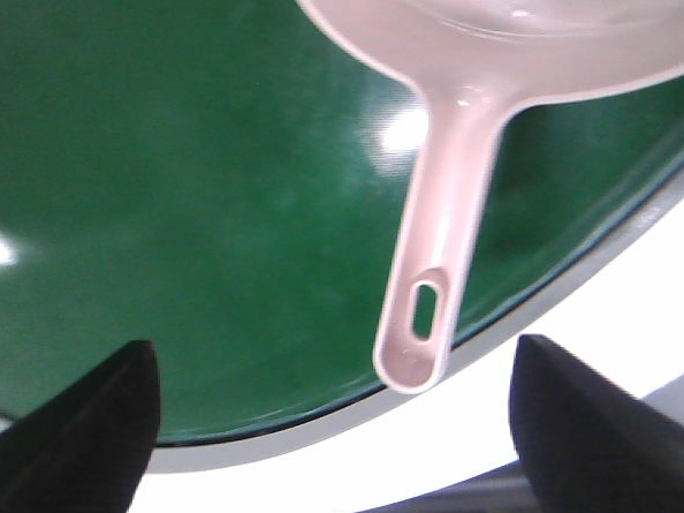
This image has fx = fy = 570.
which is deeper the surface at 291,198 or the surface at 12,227 the surface at 12,227
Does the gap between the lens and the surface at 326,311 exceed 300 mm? yes
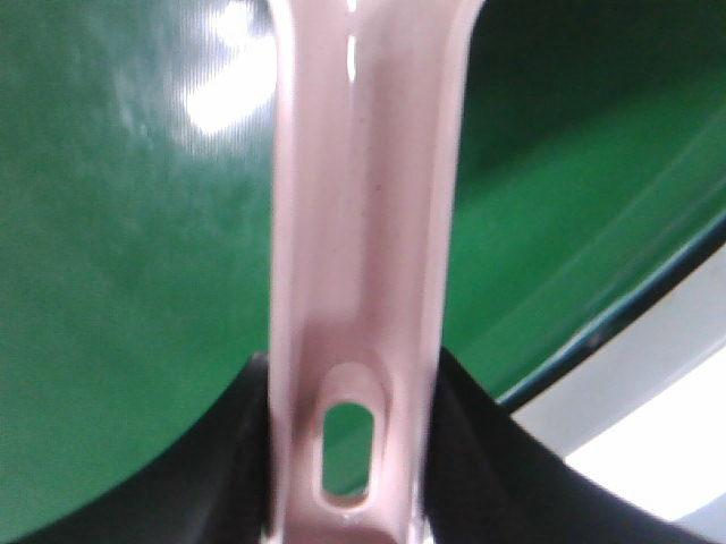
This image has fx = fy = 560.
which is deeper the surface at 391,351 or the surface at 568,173 the surface at 568,173
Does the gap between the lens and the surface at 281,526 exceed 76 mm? yes
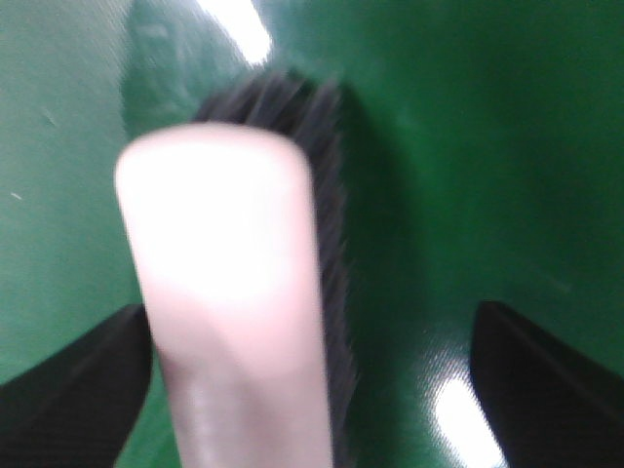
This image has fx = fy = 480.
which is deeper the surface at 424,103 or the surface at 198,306 the surface at 424,103
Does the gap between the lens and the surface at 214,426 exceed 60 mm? yes
